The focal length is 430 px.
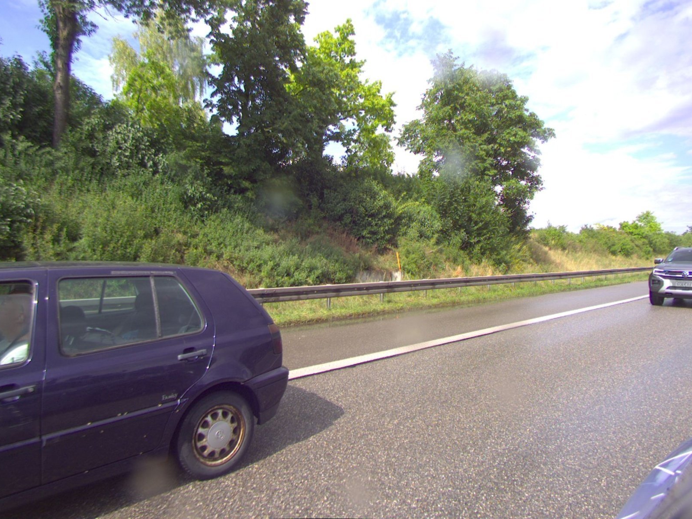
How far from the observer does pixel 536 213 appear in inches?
1253

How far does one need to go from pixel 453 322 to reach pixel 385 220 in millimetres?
9641

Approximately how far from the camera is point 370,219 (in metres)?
18.3

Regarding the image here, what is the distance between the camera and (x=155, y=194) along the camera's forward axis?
12869 mm

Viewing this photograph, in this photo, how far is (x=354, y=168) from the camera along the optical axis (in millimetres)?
19557

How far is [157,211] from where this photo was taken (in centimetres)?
1218

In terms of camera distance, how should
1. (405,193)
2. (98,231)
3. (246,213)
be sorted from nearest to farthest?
1. (98,231)
2. (246,213)
3. (405,193)

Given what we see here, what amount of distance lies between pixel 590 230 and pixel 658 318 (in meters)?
49.7

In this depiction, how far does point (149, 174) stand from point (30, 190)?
3315 millimetres

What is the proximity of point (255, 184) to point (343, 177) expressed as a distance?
592cm

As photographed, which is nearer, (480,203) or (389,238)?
(389,238)

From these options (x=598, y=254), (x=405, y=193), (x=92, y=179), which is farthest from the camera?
(x=598, y=254)

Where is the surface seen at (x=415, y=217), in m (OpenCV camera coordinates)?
(3.34, -1.97, 20.97)

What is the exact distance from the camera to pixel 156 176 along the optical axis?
13551mm

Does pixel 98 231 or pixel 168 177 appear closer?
pixel 98 231

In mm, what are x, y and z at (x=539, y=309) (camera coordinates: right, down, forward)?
(5270, 1321, 11990)

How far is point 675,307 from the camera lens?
12.7m

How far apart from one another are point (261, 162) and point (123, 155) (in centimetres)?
455

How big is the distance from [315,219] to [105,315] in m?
13.3

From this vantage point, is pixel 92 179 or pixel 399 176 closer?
pixel 92 179

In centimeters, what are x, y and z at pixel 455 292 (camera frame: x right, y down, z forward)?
(369, 108, 1471)

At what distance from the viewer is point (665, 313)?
37.4 feet

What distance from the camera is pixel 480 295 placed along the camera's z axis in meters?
14.6
